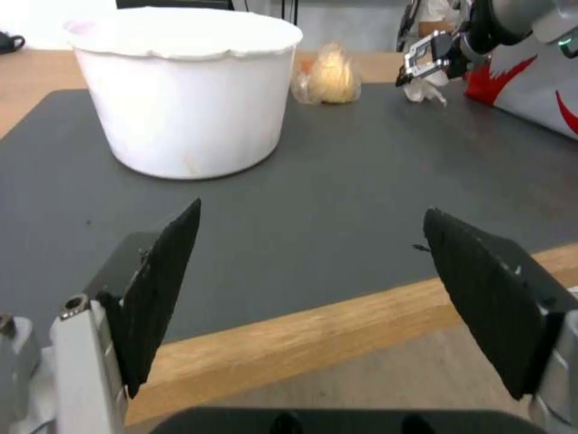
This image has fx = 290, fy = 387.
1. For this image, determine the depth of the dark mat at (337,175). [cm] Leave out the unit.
30.0
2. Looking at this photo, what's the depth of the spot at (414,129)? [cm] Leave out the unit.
40.4
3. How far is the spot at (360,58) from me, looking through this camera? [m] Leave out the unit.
0.748
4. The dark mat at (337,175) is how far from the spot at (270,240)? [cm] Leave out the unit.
10.9
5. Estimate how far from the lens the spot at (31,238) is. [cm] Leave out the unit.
20.4
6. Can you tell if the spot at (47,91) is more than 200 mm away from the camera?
Yes
